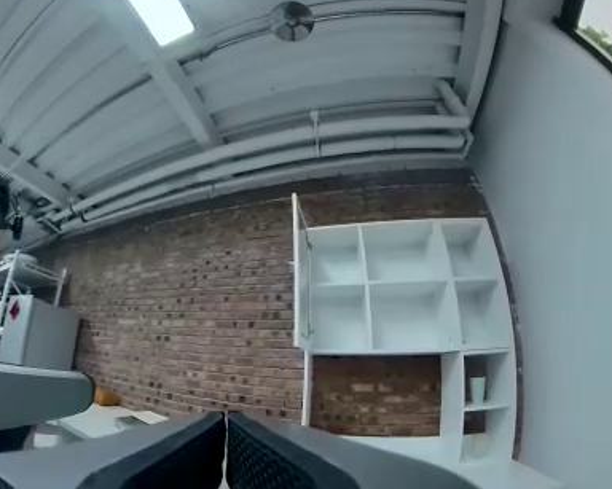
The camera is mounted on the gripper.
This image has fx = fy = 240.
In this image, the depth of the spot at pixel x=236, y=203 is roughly 194 centimetres.
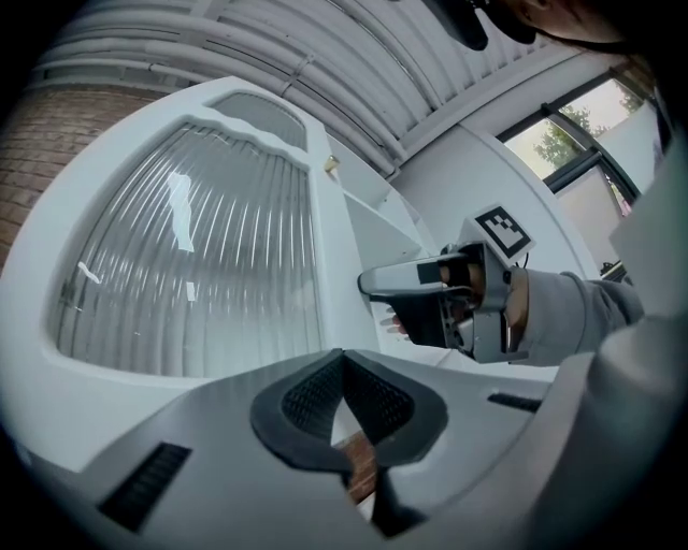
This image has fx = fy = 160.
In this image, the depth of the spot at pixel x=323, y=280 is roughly 15 centimetres.
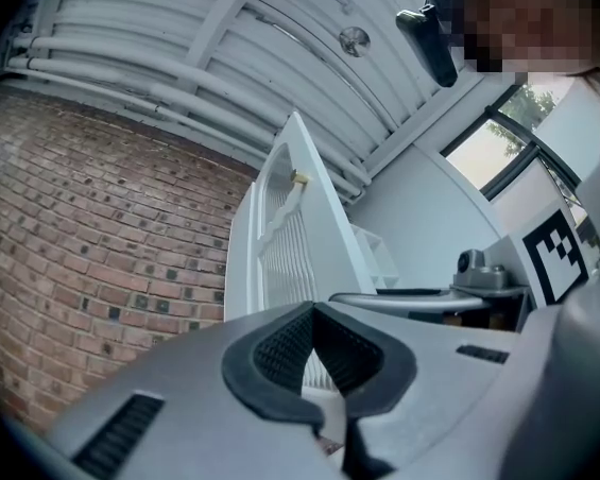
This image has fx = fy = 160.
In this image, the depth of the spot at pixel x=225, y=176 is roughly 96 centimetres.
